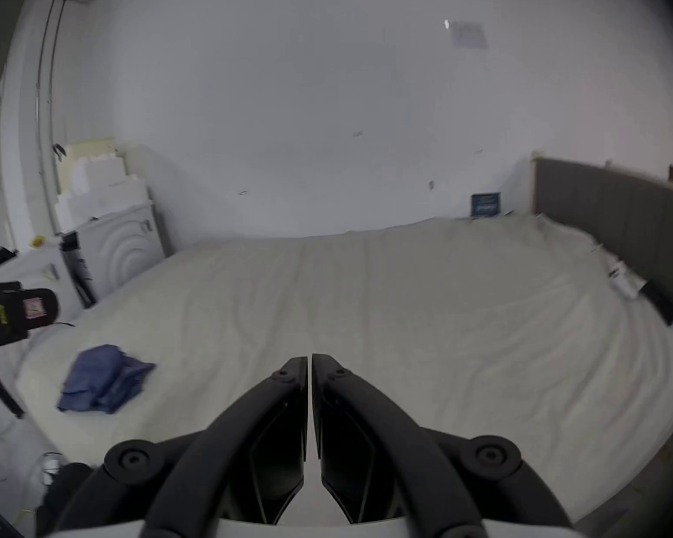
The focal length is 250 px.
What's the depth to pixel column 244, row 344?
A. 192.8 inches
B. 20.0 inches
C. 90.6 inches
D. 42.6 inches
B
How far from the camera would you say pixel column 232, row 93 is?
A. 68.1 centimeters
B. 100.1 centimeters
B
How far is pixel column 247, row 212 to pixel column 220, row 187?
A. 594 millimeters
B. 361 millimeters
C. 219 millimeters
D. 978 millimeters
C
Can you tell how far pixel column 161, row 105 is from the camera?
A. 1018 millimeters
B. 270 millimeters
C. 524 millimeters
A
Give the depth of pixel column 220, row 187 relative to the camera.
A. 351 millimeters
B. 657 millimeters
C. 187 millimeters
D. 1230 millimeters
D
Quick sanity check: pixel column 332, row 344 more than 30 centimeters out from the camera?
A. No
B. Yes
B
